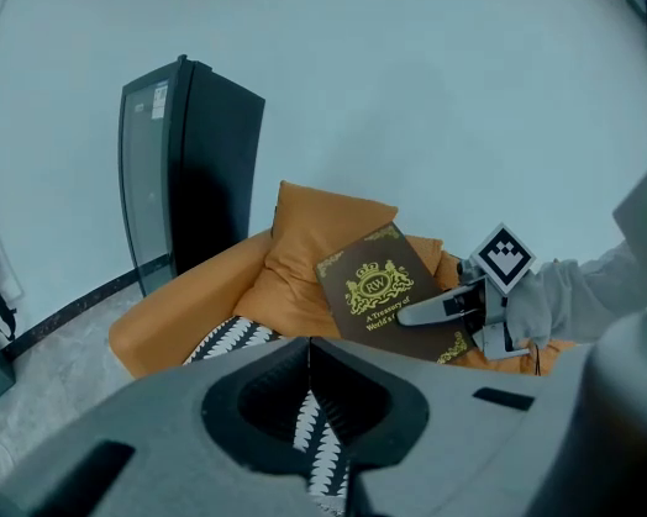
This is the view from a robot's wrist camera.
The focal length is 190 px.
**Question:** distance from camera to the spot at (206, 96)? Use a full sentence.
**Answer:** Measured from the camera, the spot at (206, 96) is 35.5 cm away.

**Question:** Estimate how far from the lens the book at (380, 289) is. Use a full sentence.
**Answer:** The distance from the camera to the book at (380, 289) is 27.3 cm.

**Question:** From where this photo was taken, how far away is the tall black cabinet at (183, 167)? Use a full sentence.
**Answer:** From the lens, the tall black cabinet at (183, 167) is about 40.6 cm away.

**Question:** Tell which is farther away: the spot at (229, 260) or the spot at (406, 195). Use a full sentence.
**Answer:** In terms of distance to the camera, between the spot at (229, 260) and the spot at (406, 195) the larger belongs to the spot at (406, 195).

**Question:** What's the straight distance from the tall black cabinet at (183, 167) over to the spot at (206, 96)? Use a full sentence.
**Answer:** distance from the tall black cabinet at (183, 167) to the spot at (206, 96) is roughly 21.7 cm

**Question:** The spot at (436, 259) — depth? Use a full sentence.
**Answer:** The distance from the camera to the spot at (436, 259) comes out to 50.6 cm.

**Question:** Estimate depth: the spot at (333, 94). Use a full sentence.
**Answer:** The distance from the camera to the spot at (333, 94) is 50.9 cm.

